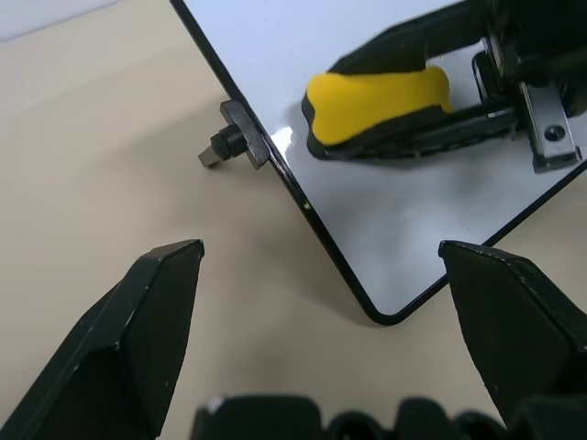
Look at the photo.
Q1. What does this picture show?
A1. It shows a black gripper holding a yellow and black object on a black-rimmed white board, seen from above your own open gripper fingers.

Q2. dist the eraser located at (377, 95) to point (441, 190)? Tell me briefly.
A2. Straight-line distance, the eraser located at (377, 95) to point (441, 190): 5.2 cm.

Q3. What's the z-distance of the eraser located at (377, 95) from the camera? Use a full sentence.
A3. The eraser located at (377, 95) lies at roughly 15.2 cm from the camera.

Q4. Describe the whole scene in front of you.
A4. A white board with a black rim and rounded corner lies over a plain beige surface, with a dark knob-like fitting on its left edge. Another black gripper reaches in from the upper right, holding a yellow and black object against the board. Your own black gripper fingers are visible at the lower left and right, open and with nothing between them.

Q5. Could you work out the distance between point (380, 50) and point (426, 147)? Use a full sentence.
A5. From point (380, 50) to point (426, 147) it is 4.4 cm.

